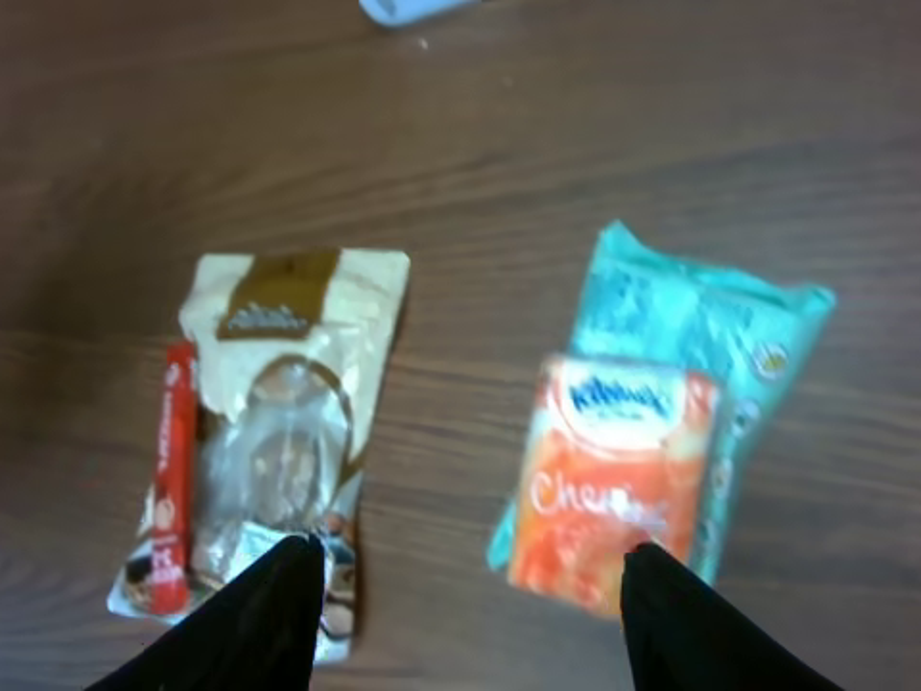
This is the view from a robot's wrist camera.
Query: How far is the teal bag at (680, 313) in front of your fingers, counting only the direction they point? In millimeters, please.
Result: Approximately 115 mm
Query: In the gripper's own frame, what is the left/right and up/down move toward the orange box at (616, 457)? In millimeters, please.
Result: Right by 41 mm / down by 35 mm
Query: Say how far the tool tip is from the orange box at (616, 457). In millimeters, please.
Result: Approximately 96 mm
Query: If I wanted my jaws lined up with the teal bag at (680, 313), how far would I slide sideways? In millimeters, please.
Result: Right by 65 mm
